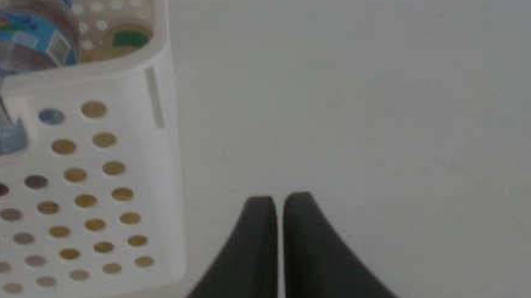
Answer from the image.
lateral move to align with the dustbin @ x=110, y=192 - Left by 0.072 m
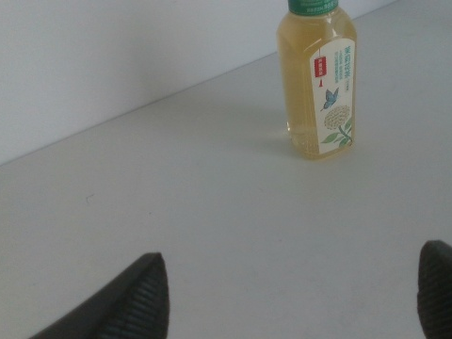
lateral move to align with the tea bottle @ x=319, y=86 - Right by 0.028 m
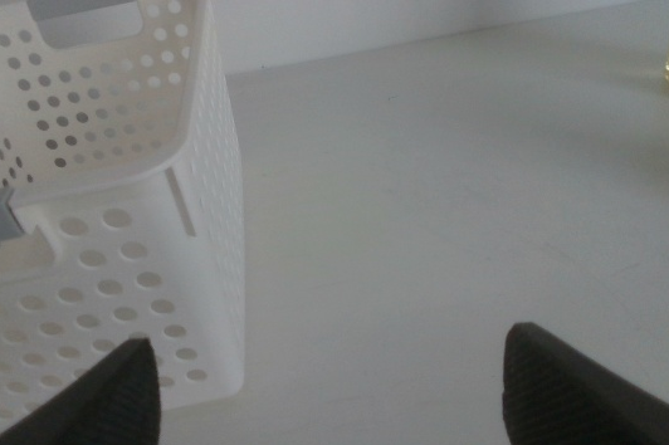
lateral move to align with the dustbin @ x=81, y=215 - Left by 0.083 m
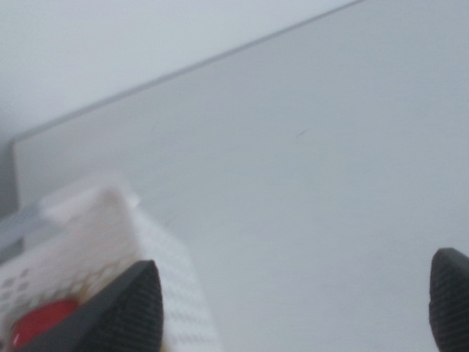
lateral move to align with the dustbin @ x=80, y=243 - Left by 0.151 m
